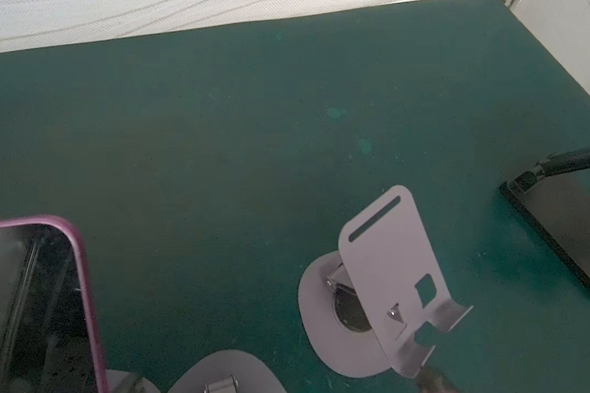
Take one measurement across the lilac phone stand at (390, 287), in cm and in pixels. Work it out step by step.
True size ≈ 10.3 cm
Opposite edges: (325, 363), (429, 243)
Size in the image = √((429 - 325)² + (363 - 243)²) = 159 px
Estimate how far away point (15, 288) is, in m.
0.121
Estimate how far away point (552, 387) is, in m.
0.259
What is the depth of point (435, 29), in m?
0.444
